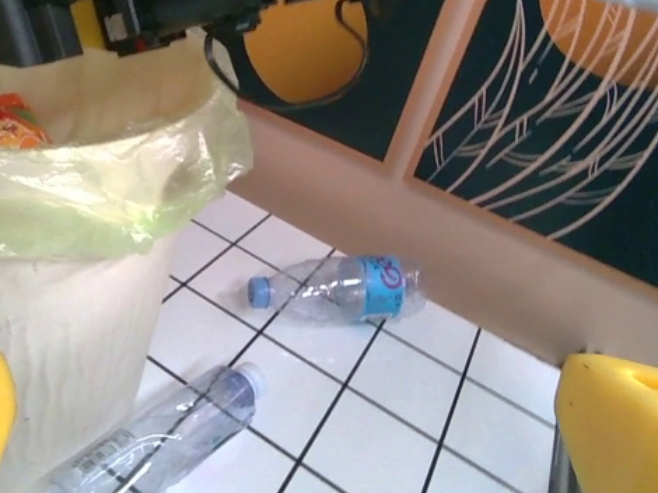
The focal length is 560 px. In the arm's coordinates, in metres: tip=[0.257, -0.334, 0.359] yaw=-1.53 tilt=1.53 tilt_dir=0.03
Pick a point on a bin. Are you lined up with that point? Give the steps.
Bin: pixel (32, 252)
Spot straight below the gripper: below the picture
Error right in the picture ≈ -0.093 m
Error up in the picture ≈ 0.136 m
Picture right, in the arm's axes = (cos(yaw), sin(yaw)) = (cos(-1.53), sin(-1.53)) = (0.041, -0.999)
Picture up, in the arm's axes = (-sin(yaw), cos(yaw)) = (0.999, 0.041)
Move = error right × picture right + error up × picture up = -0.093 × (0.041, -0.999) + 0.136 × (0.999, 0.041) = (0.132, 0.098) m
New position = tip + move = (0.257, -0.334) + (0.132, 0.098) = (0.389, -0.236) m
Length of the move = √(0.132² + 0.098²) = 0.164 m
Lined up (within 0.02 m)? 0.164 ≥ 0.02, so no
